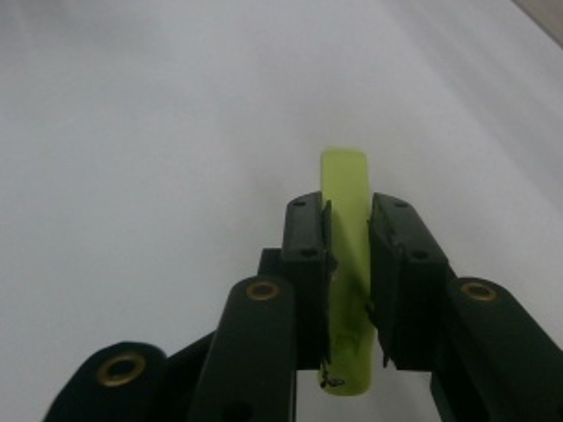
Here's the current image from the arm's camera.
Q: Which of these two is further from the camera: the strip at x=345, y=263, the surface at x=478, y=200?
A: the surface at x=478, y=200
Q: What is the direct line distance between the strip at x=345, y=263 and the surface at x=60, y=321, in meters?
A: 0.107 m
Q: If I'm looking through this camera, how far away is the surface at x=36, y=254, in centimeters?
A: 15.0 cm
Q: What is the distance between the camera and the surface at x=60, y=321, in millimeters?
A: 141 mm
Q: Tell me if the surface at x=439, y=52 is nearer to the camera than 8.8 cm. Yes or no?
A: no
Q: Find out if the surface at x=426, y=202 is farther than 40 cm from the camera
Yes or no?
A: no
